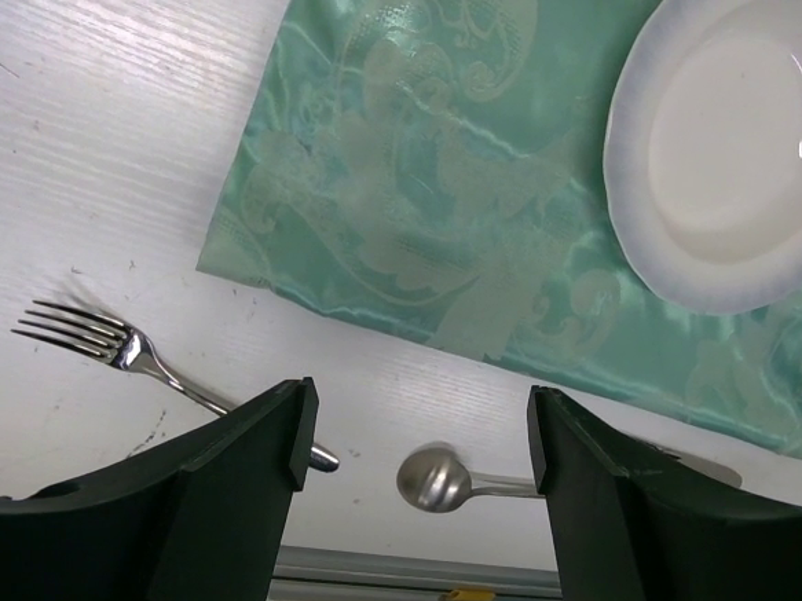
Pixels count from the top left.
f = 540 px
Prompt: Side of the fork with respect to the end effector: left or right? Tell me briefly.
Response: That's left.

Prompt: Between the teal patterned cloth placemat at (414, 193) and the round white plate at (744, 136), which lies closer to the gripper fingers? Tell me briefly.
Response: the teal patterned cloth placemat

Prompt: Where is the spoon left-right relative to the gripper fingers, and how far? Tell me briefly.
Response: It's 0.2 cm to the right.

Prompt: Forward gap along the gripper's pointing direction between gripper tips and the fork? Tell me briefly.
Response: 9.5 cm ahead.

